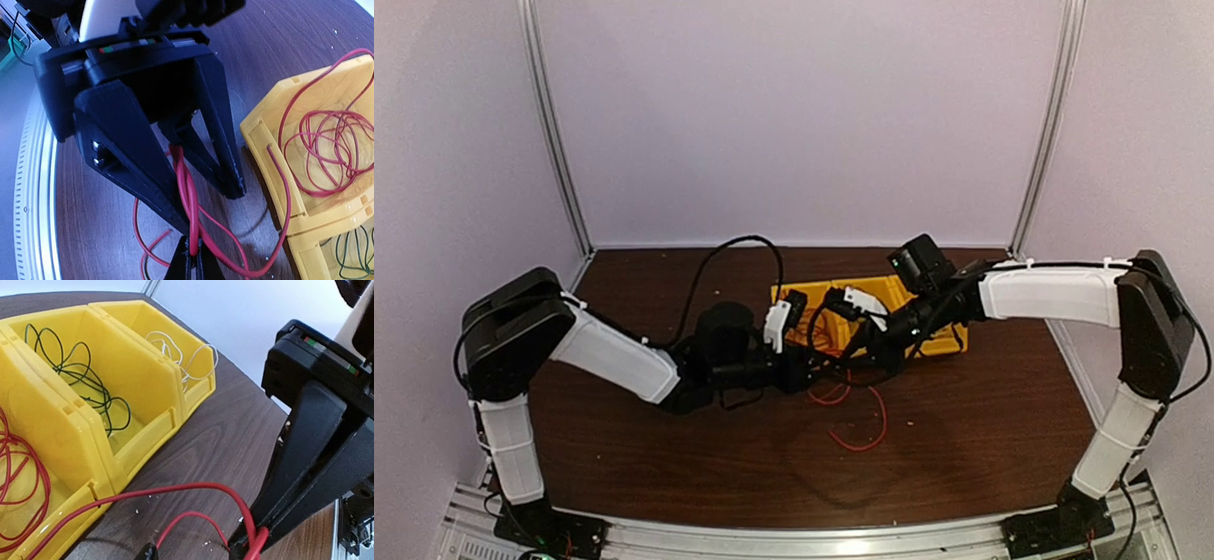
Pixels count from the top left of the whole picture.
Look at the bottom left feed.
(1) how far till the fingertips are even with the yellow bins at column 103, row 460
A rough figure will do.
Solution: 3 inches more.
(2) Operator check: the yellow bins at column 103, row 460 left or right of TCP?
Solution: It's left for the yellow bins at column 103, row 460.
